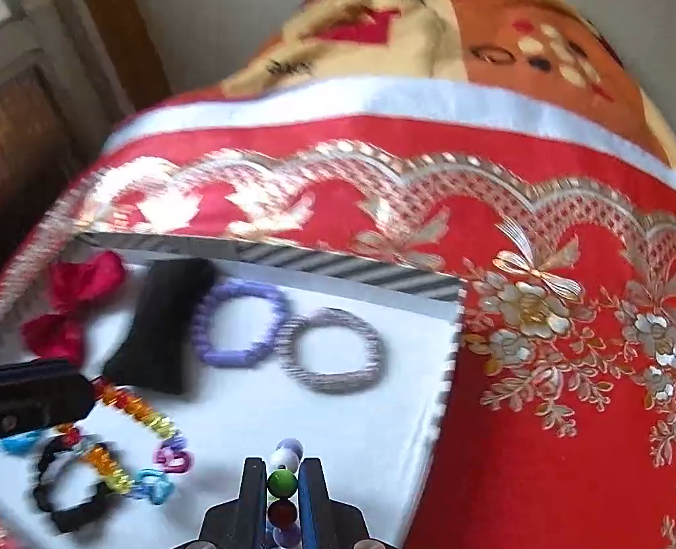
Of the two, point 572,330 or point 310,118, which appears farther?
point 310,118

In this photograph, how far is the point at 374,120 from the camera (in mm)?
352

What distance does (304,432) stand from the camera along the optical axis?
0.200 m

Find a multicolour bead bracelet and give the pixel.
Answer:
(282,483)

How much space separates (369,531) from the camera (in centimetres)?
15.9

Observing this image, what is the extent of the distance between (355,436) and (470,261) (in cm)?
15.5

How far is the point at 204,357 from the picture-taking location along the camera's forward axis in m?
0.236

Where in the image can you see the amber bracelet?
(130, 406)

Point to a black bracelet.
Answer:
(70, 495)

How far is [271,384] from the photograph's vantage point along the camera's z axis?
223 millimetres

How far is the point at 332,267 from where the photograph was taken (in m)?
0.252

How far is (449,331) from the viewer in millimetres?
237

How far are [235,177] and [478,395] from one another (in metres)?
0.273

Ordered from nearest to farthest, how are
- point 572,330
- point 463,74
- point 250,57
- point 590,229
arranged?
point 572,330 → point 590,229 → point 463,74 → point 250,57

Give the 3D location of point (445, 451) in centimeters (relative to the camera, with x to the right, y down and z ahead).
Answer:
(5.7, 8.6, 18.8)

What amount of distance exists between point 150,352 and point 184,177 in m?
0.220

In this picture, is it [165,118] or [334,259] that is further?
[165,118]

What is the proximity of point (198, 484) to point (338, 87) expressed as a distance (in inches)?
14.26

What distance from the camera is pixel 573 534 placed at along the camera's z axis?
0.147 meters

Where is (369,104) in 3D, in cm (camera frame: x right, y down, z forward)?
(3.3, -16.0, 36.0)
